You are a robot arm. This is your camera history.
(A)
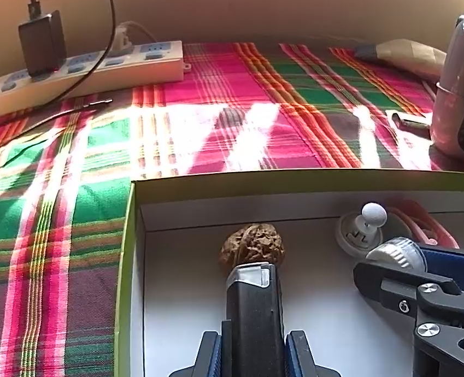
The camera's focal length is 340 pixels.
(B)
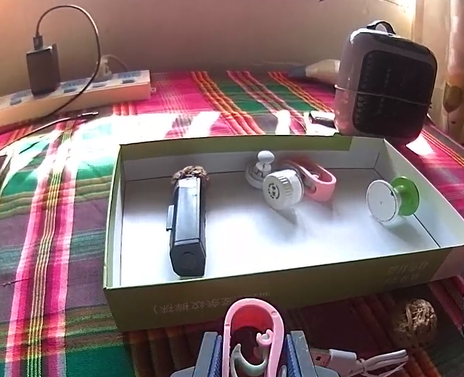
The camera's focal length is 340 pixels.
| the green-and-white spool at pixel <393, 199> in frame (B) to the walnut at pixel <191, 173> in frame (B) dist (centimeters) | 15.2 |
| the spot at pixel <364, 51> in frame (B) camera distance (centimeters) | 32.0 |
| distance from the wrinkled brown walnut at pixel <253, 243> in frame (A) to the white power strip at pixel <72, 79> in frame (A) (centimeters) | 27.6 |
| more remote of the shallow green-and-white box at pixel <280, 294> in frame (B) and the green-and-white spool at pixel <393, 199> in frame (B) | green-and-white spool |
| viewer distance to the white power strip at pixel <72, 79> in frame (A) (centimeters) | 30.6 |
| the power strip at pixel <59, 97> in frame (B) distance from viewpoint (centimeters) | 40.3 |
